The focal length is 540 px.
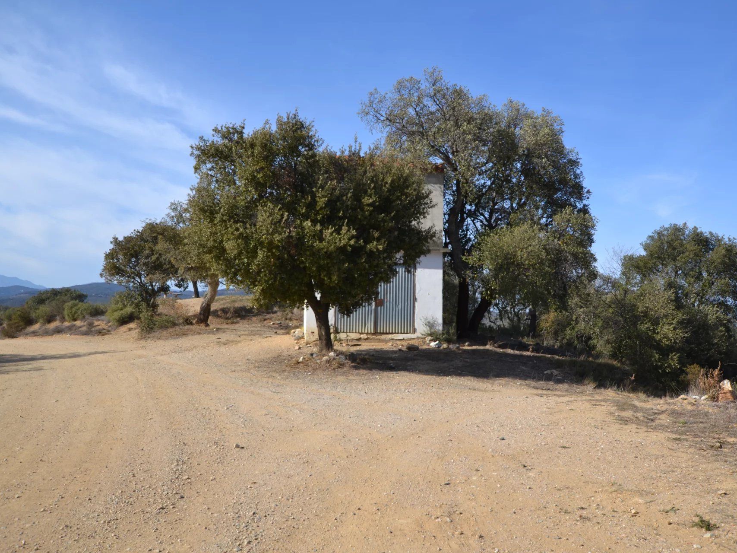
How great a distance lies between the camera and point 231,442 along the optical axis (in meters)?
7.48

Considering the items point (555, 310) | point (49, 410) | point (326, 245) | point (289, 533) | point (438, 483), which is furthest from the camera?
point (555, 310)

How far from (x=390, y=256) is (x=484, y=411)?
17.4 ft

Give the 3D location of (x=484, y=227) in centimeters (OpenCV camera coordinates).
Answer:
(455, -193, 2122)

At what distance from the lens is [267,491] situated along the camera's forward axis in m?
5.80

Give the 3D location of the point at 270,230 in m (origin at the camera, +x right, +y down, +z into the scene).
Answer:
(-2.25, -1.06, 12.60)

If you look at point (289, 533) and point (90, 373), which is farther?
point (90, 373)

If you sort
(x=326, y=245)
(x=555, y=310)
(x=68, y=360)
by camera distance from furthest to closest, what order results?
(x=555, y=310) → (x=68, y=360) → (x=326, y=245)

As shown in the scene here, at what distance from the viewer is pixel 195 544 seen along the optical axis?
4696 mm

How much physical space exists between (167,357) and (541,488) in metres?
12.4

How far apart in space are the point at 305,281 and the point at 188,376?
11.6 ft

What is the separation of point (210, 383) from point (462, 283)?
38.7ft

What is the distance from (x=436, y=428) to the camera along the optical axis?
27.4 ft

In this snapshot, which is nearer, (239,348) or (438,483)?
(438,483)

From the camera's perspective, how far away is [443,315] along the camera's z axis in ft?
82.4

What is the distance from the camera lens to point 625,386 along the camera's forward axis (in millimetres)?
15617

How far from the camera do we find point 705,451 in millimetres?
6801

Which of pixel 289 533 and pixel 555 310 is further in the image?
pixel 555 310

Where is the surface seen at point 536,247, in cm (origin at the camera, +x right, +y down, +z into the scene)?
(535, -92, 1721)

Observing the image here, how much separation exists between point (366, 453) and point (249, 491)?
1768 millimetres

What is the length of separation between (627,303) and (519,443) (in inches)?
490

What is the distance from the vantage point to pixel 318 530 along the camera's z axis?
4.97 meters

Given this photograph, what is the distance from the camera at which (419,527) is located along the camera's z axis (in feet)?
16.4
